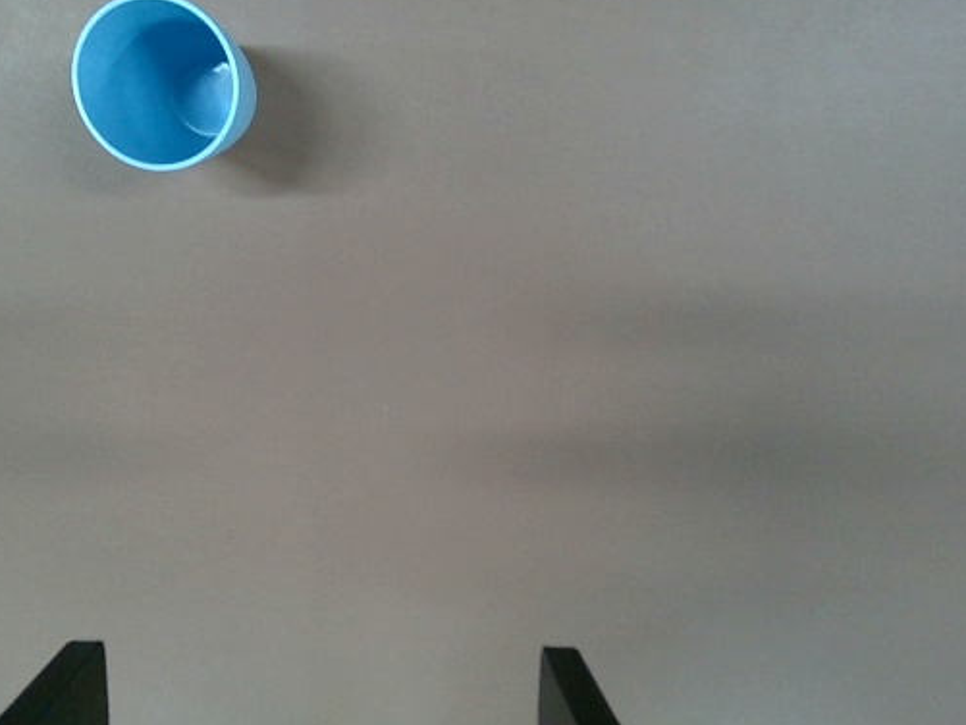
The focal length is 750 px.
Work out how far left or right the cup is from the claw. In cm, please. Return JSON. Use signs: + is right.
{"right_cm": -11.0}
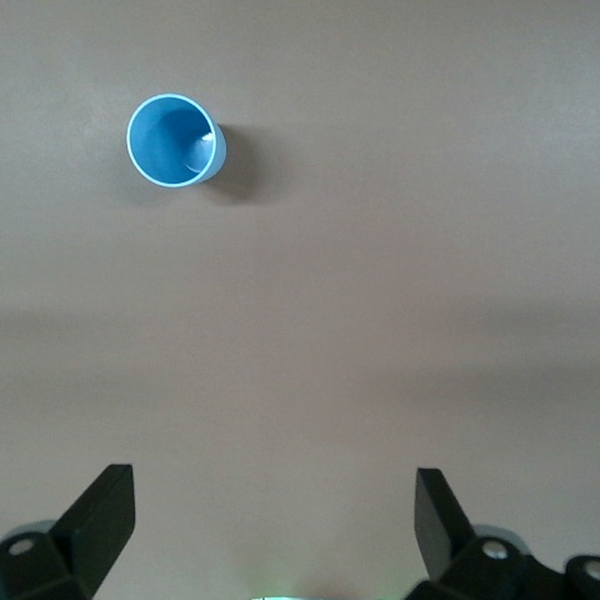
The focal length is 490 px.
Work out how far left or right the cup is from the claw. In cm, please. Return JSON. Use signs: + is right.
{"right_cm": -12.7}
